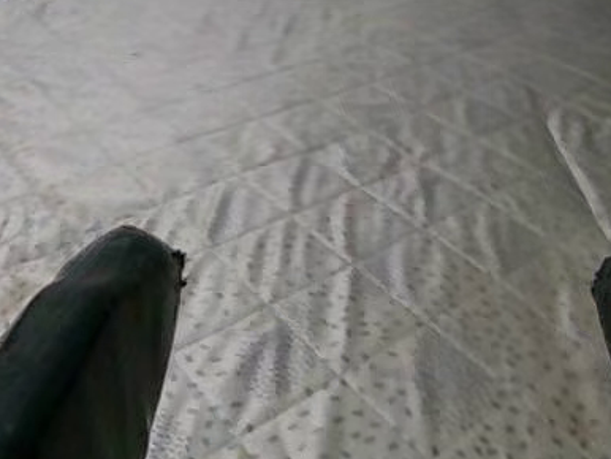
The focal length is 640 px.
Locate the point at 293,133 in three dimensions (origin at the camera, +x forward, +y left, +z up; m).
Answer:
(0.810, 0.014, 0.119)

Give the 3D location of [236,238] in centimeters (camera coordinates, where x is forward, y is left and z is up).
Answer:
(65.6, 6.8, -0.9)

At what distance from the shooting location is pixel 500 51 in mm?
1007

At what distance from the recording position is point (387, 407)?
1.642ft

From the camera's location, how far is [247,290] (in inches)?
23.61

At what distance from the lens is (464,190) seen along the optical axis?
72.4cm

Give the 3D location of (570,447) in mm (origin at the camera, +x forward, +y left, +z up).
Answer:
(477, -201, -165)

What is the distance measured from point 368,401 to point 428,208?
264 mm

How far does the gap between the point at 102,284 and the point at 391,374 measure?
0.472 meters

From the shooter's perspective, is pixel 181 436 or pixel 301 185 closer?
pixel 181 436

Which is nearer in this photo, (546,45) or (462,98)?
(462,98)

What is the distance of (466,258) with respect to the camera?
0.637m

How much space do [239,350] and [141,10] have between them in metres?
0.768

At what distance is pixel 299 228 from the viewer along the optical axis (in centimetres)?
66.8

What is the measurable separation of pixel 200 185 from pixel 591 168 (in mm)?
465

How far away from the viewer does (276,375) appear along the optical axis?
52.4cm

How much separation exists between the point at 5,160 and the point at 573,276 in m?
0.639

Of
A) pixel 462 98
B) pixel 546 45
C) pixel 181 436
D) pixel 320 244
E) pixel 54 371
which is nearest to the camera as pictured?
pixel 54 371

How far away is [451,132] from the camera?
0.820 meters

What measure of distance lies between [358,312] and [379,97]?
1.328 feet

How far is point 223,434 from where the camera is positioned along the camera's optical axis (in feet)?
1.586

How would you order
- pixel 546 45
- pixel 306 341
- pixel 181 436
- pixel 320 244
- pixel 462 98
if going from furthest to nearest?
pixel 546 45
pixel 462 98
pixel 320 244
pixel 306 341
pixel 181 436

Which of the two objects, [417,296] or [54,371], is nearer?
[54,371]
